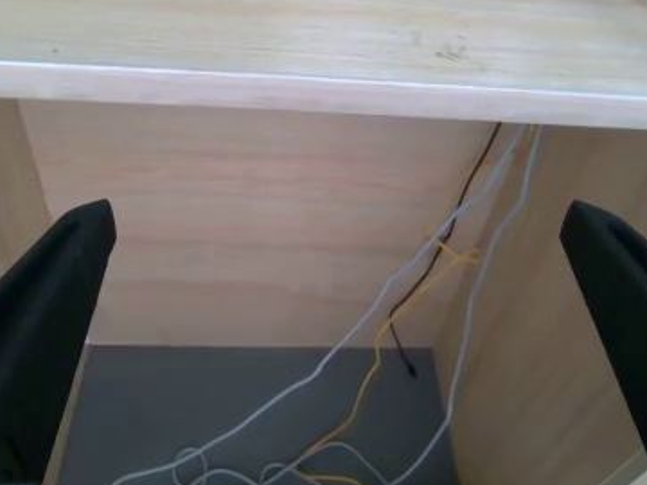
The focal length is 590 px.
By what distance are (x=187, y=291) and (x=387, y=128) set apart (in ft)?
1.636

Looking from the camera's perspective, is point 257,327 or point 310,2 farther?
point 257,327

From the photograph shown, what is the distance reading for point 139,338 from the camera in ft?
3.964

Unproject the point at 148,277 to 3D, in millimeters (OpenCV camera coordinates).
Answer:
(-323, 68, 1074)

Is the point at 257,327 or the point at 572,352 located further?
the point at 257,327

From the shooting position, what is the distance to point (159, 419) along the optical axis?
112.5cm

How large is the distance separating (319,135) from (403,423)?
618 mm

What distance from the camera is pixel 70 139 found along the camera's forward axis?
846mm

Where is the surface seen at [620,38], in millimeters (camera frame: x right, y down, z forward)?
(168, -115, 339)

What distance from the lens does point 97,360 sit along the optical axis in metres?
1.191

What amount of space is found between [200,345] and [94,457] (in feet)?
0.964

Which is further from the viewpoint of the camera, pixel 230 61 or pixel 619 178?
pixel 619 178

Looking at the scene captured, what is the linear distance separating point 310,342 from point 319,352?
0.098ft

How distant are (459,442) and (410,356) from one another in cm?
21.0

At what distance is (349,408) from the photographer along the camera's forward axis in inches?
46.32

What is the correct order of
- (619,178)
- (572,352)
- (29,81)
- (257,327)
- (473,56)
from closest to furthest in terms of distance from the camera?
1. (29,81)
2. (473,56)
3. (619,178)
4. (572,352)
5. (257,327)

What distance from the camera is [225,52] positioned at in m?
0.279

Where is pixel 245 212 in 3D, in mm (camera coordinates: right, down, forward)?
(-129, -46, 973)

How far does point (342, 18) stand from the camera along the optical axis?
1.048 ft

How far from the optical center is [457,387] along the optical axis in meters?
1.128

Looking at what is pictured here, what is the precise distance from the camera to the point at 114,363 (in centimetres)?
119.1

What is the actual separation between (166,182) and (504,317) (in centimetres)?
57.4

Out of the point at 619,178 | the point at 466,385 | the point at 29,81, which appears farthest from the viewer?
the point at 466,385
